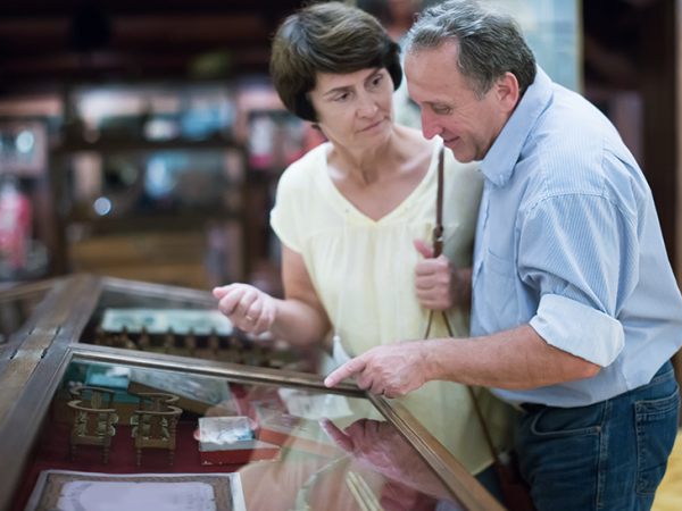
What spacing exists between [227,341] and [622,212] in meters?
1.15

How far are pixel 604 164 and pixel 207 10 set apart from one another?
22.1ft

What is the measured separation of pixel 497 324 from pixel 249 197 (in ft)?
12.4

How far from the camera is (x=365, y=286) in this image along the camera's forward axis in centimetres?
157

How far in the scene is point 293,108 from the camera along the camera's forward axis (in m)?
1.56

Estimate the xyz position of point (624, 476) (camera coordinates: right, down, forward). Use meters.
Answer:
(0.56, 0.44, 1.32)

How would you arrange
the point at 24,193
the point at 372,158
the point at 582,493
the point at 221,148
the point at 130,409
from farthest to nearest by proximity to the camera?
the point at 24,193 > the point at 221,148 > the point at 372,158 > the point at 582,493 > the point at 130,409

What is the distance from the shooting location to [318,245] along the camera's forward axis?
64.5 inches

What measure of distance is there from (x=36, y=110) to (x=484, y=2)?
7.56m

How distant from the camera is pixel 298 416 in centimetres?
122

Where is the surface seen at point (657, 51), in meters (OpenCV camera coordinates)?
(1.93, -1.25, 4.07)

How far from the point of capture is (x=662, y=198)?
3.99 m

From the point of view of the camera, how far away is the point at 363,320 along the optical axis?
1.58m

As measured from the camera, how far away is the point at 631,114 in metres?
7.37

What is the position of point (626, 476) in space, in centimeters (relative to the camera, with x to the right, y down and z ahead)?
(57, 44, 133)

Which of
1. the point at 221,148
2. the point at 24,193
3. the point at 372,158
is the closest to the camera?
the point at 372,158

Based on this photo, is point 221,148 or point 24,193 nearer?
point 221,148

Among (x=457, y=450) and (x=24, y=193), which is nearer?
(x=457, y=450)

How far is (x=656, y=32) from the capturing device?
13.4 ft

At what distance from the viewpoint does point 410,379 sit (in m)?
1.20

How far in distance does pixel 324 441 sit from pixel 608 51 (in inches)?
263

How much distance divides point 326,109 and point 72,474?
942mm
